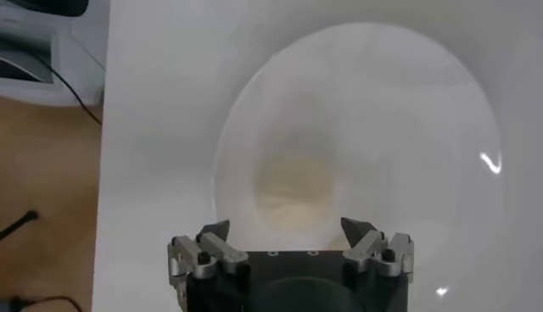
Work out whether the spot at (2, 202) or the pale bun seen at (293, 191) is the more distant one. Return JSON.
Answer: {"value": "spot at (2, 202)"}
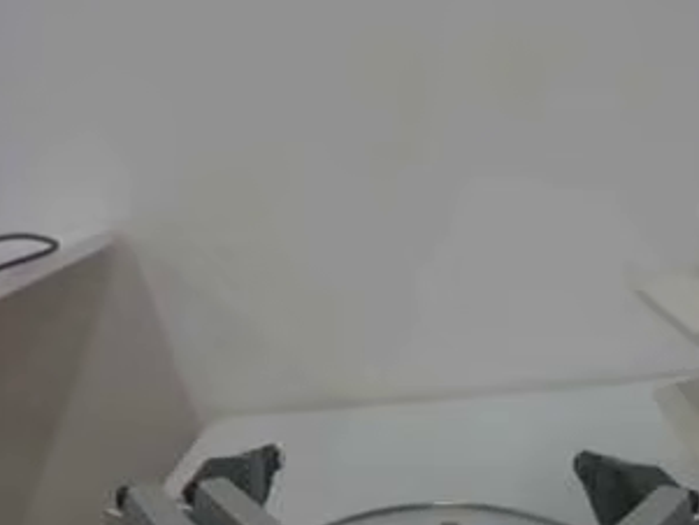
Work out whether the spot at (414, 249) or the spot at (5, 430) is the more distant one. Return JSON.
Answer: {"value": "spot at (5, 430)"}
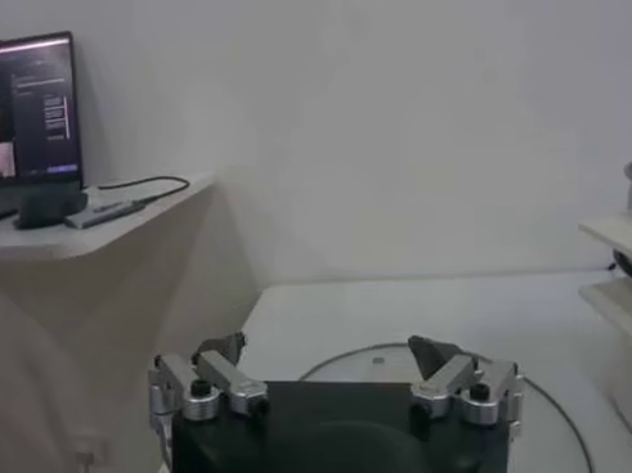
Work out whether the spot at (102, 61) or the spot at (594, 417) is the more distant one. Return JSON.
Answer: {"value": "spot at (102, 61)"}
